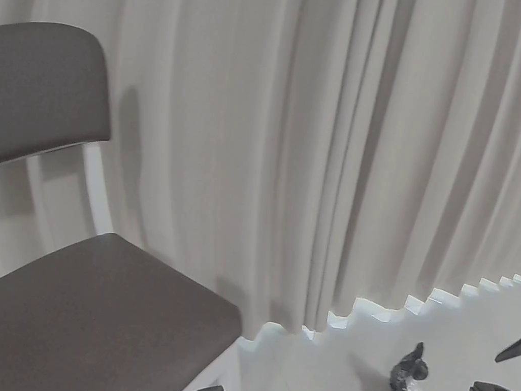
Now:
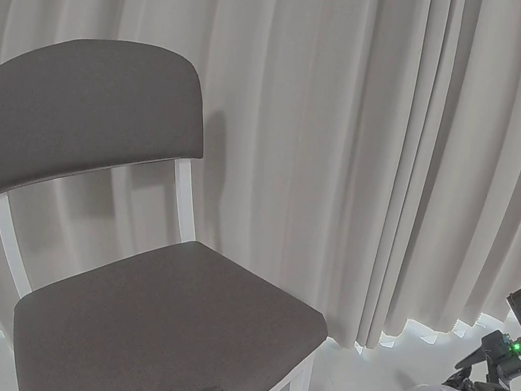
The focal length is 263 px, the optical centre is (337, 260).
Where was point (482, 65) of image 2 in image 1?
[426, 29]
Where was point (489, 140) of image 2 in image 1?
[435, 109]
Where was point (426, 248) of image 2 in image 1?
[370, 224]
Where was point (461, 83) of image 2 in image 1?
[404, 47]
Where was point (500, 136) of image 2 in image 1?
[447, 105]
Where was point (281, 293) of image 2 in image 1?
[193, 284]
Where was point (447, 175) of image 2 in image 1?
[388, 146]
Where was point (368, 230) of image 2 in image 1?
[303, 207]
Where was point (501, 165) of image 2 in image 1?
[448, 135]
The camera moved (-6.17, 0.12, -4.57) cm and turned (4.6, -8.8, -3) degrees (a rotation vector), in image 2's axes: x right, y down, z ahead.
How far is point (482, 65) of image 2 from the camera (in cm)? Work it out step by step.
Match in image 1: (426, 29)
Lens distortion: too large to triangulate
Depth by eye ≈ 57.7 cm
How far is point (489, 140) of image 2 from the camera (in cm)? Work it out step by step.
Match in image 1: (435, 109)
Lens distortion: too large to triangulate
Depth by eye ≈ 73.3 cm
